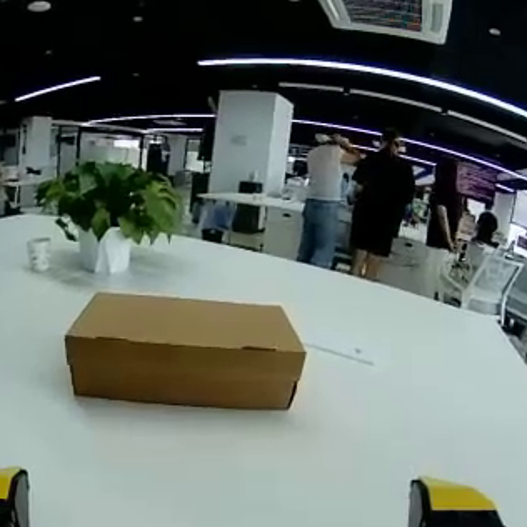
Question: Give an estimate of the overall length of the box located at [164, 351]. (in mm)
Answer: I make the box located at [164, 351] about 296 millimetres.

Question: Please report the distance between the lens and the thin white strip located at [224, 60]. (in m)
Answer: Somewhere near 3.605 metres.

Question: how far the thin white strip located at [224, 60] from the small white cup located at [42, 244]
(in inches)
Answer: My estimate is 161.7 inches.

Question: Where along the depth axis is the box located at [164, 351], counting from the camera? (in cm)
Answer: The depth is 41.2 centimetres.

